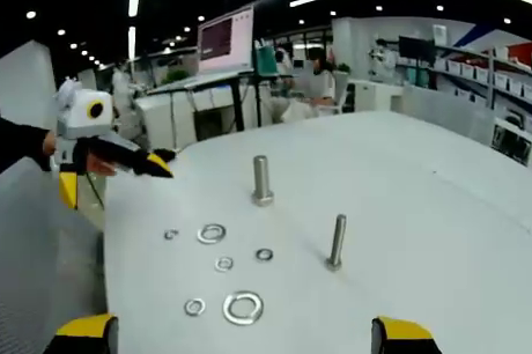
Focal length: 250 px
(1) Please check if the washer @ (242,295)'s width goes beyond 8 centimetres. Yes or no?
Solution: No.
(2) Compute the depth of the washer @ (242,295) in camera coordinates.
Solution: 21.5 centimetres.
